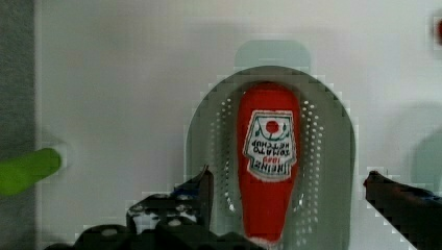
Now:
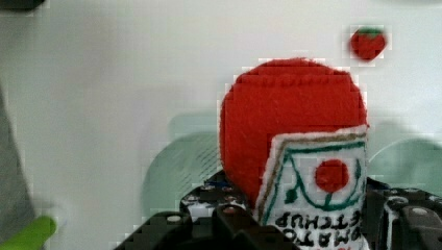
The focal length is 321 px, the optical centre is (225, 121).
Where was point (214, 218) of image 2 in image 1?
on the gripper
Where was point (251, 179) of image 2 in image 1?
moved
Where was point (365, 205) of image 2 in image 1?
on the gripper
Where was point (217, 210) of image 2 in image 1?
on the gripper
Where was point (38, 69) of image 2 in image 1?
out of view
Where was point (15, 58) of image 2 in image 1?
out of view
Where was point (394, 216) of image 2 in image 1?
on the gripper
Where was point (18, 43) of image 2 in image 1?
out of view
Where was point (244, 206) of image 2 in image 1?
on the gripper
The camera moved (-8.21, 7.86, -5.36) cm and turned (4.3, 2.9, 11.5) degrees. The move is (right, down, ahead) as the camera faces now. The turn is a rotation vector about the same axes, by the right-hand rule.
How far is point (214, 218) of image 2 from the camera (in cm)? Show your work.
Match in image 1: it moves with the camera, so can't triangulate
Estimated depth ≈ 10.8 cm
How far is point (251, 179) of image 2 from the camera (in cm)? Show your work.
Match in image 1: it moved, so can't triangulate
Estimated depth ≈ 13.7 cm
